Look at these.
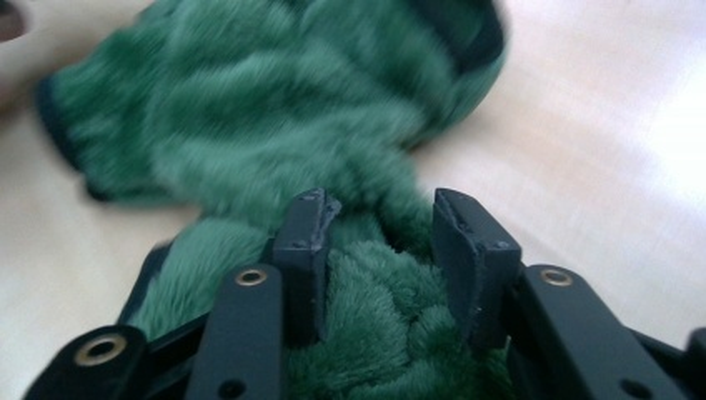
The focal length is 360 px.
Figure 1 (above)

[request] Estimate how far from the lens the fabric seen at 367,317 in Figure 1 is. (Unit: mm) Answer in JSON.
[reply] {"estimate_mm": 85}
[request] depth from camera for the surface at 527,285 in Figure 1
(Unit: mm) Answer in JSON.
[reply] {"estimate_mm": 68}
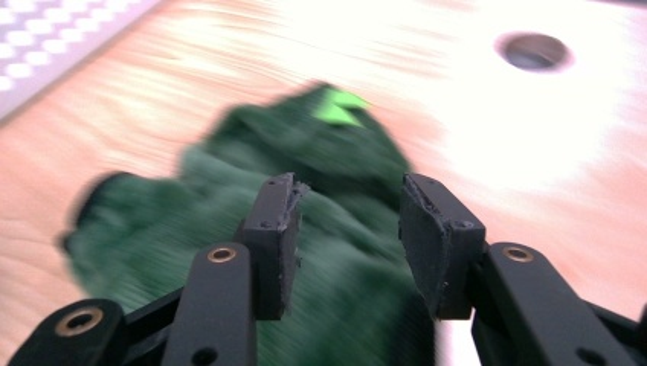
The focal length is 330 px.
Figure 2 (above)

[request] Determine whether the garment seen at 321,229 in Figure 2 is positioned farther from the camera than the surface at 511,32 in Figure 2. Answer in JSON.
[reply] {"estimate": false}
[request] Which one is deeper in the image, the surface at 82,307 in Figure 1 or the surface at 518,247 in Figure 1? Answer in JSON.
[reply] {"estimate": "surface at 82,307 in Figure 1"}
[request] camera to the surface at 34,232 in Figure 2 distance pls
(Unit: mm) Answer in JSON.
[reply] {"estimate_mm": 183}
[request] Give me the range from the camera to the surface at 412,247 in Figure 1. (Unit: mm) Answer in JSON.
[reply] {"estimate_mm": 116}
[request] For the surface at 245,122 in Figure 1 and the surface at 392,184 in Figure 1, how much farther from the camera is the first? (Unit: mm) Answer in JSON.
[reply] {"estimate_mm": 25}
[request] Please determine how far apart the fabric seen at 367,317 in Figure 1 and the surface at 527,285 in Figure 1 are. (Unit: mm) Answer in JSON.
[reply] {"estimate_mm": 36}
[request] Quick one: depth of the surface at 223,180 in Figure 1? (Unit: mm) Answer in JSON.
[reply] {"estimate_mm": 121}
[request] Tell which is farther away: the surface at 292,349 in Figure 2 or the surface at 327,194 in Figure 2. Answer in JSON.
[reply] {"estimate": "surface at 327,194 in Figure 2"}
